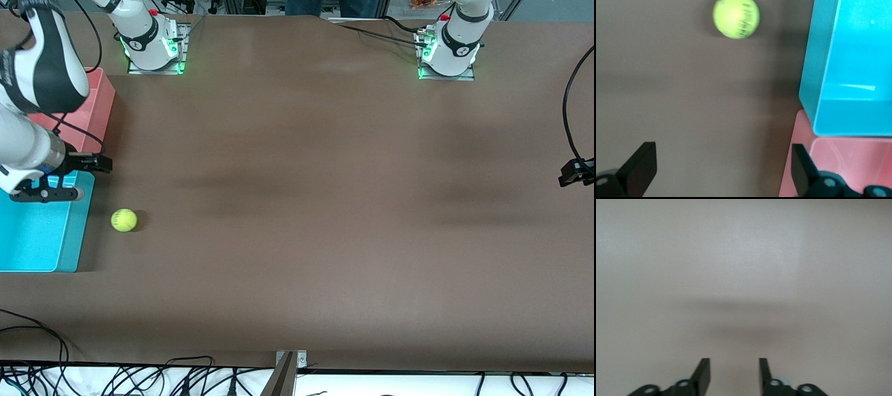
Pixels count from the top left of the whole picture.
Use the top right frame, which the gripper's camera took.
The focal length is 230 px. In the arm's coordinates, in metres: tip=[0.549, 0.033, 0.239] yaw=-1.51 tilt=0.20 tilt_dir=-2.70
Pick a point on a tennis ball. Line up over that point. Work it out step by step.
Tennis ball: pixel (736, 15)
Spot straight below the gripper: (722, 56)
Gap right in the picture ≈ 0.021 m
Gap up in the picture ≈ 0.076 m
Picture right, in the arm's axes = (cos(yaw), sin(yaw)) = (cos(-1.51), sin(-1.51)) = (0.061, -0.998)
Picture up, in the arm's axes = (-sin(yaw), cos(yaw)) = (0.998, 0.061)
Move = gap right × picture right + gap up × picture up = 0.021 × (0.061, -0.998) + 0.076 × (0.998, 0.061) = (0.077, -0.016) m
New position = tip + move = (0.549, 0.033) + (0.077, -0.016) = (0.626, 0.017) m
Distance to move = √(0.077² + (-0.016)²) = 0.079 m
Lined up to begin with (within 0.02 m)? 0.079 ≥ 0.02, so no
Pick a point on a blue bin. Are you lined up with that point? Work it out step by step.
Blue bin: pixel (817, 40)
Spot straight below the gripper: (722, 56)
Gap right in the picture ≈ 0.144 m
Gap up in the picture ≈ 0.036 m
Picture right, in the arm's axes = (cos(yaw), sin(yaw)) = (cos(-1.51), sin(-1.51)) = (0.061, -0.998)
Picture up, in the arm's axes = (-sin(yaw), cos(yaw)) = (0.998, 0.061)
Move = gap right × picture right + gap up × picture up = 0.144 × (0.061, -0.998) + 0.036 × (0.998, 0.061) = (0.045, -0.142) m
New position = tip + move = (0.549, 0.033) + (0.045, -0.142) = (0.594, -0.109) m
Distance to move = √(0.045² + (-0.142)²) = 0.149 m
Lined up (within 0.02 m)? 0.149 ≥ 0.02, so no
